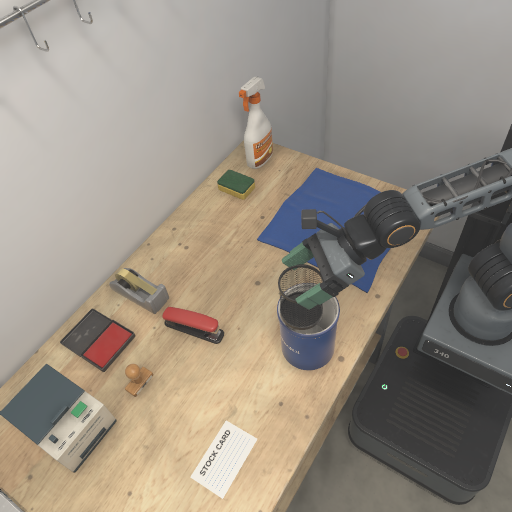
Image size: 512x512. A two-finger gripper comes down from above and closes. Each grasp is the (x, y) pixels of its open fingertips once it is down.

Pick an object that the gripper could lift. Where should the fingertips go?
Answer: [[188, 338], [194, 310]]

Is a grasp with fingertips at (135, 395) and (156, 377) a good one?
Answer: No

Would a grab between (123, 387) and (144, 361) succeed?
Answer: Yes

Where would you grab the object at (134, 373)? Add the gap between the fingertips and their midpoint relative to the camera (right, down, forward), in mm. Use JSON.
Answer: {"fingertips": [[124, 384], [145, 365]], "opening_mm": 55, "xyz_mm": [-257, 252, 1031]}

